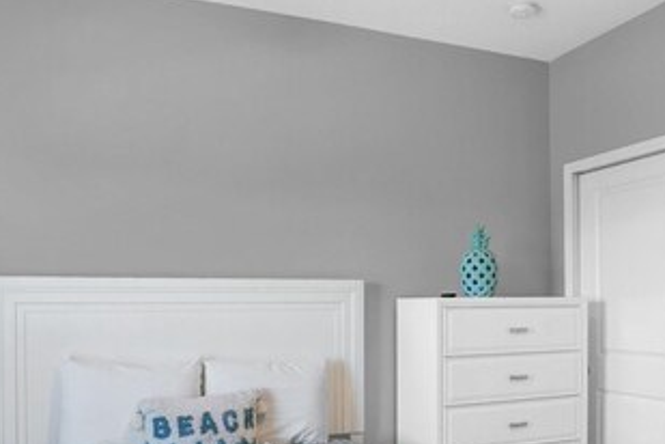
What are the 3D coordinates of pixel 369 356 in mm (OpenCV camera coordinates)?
(186, 678, 3274)

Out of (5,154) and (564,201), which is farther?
(564,201)

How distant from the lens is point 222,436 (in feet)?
8.12

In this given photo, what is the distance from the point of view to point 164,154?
3082 mm

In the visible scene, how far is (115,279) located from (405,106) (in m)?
1.68

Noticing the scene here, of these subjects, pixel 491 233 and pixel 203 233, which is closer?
pixel 203 233

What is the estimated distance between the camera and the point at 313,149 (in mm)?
3332

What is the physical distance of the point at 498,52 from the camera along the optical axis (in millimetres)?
3785

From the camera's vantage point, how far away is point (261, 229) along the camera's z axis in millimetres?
3181

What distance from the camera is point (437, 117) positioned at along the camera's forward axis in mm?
3604

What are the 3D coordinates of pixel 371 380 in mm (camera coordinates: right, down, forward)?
(197, 796, 3261)

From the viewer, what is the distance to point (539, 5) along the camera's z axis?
3.22 m

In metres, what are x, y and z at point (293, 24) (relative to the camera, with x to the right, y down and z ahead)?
(-0.18, -0.92, 3.38)

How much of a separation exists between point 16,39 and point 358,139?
1537 mm

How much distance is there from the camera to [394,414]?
3.28m

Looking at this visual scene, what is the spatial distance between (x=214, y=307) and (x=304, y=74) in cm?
121

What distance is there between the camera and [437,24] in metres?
3.45

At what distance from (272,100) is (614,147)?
1.72m

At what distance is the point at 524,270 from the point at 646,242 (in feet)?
2.34

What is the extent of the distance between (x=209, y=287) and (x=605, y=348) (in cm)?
204

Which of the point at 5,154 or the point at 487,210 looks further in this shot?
the point at 487,210
